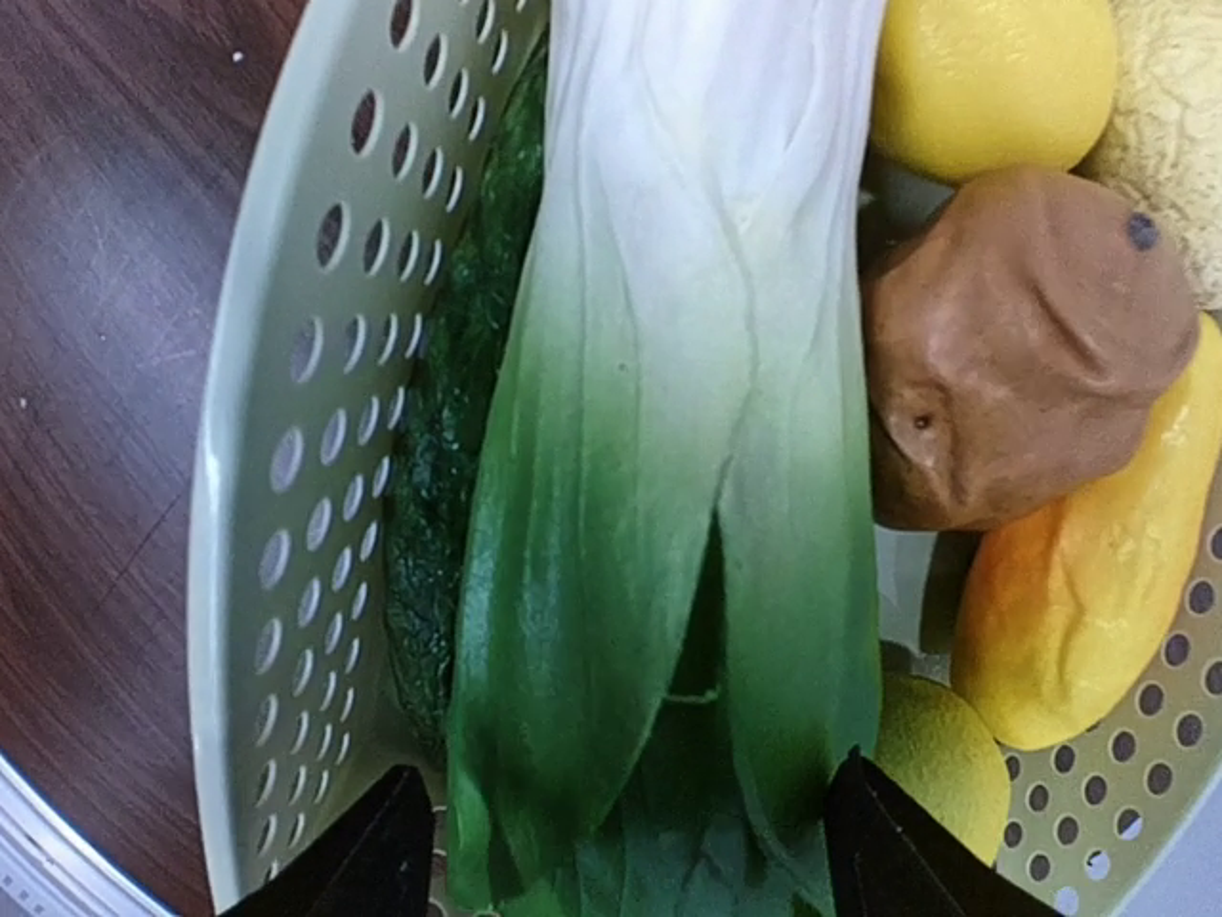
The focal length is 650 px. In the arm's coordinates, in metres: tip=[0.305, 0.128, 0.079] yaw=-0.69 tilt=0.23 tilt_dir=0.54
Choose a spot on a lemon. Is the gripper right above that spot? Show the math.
Lemon: pixel (993, 77)
Where the gripper would land: (630, 801)
Gap right in the picture ≈ 0.068 m
Gap up in the picture ≈ 0.118 m
Picture right, in the arm's axes = (cos(yaw), sin(yaw)) = (cos(-0.69), sin(-0.69)) = (0.771, -0.637)
Picture up, in the arm's axes = (-sin(yaw), cos(yaw)) = (0.637, 0.771)
Move = gap right × picture right + gap up × picture up = 0.068 × (0.771, -0.637) + 0.118 × (0.637, 0.771) = (0.128, 0.048) m
New position = tip + move = (0.305, 0.128) + (0.128, 0.048) = (0.433, 0.176) m
Distance to move = √(0.128² + 0.048²) = 0.137 m
Lined up (within 0.02 m)? 0.137 ≥ 0.02, so no
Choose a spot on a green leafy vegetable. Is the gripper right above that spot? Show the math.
Green leafy vegetable: pixel (669, 480)
Where the gripper would land: (630, 801)
Gap right in the picture ≈ 0.004 m
Gap up in the picture ≈ 0.054 m
Picture right, in the arm's axes = (cos(yaw), sin(yaw)) = (cos(-0.69), sin(-0.69)) = (0.771, -0.637)
Picture up, in the arm's axes = (-sin(yaw), cos(yaw)) = (0.637, 0.771)
Move = gap right × picture right + gap up × picture up = 0.004 × (0.771, -0.637) + 0.054 × (0.637, 0.771) = (0.037, 0.039) m
New position = tip + move = (0.305, 0.128) + (0.037, 0.039) = (0.342, 0.167) m
Distance to move = √(0.037² + 0.039²) = 0.054 m
Lined up (within 0.02 m)? 0.054 ≥ 0.02, so no
